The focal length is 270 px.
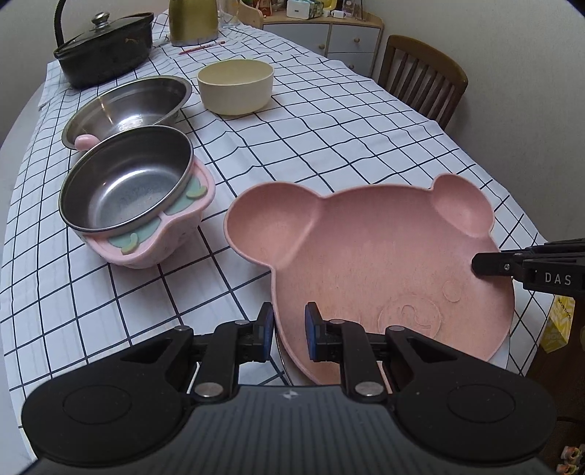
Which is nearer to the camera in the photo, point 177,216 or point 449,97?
point 177,216

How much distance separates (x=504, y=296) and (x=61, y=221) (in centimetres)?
44.5

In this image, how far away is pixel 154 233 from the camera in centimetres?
16.2

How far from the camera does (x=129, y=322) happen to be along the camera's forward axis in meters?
0.190

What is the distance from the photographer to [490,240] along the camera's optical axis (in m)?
0.194

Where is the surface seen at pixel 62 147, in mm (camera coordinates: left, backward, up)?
(371, -312, 158)

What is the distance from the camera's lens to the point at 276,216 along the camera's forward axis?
0.653 feet

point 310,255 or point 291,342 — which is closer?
point 291,342

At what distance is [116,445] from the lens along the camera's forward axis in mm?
35

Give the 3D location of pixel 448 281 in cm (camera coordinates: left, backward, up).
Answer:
(-13.0, -19.6, -3.1)

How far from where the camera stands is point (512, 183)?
2.490ft

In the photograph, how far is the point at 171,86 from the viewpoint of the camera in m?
0.326

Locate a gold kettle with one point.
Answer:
(192,20)

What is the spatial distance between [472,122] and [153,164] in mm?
1080

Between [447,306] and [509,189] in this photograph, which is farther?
[509,189]

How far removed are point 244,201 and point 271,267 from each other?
5.5 cm

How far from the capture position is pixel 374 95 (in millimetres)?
434

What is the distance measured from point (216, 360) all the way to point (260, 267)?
0.514 ft
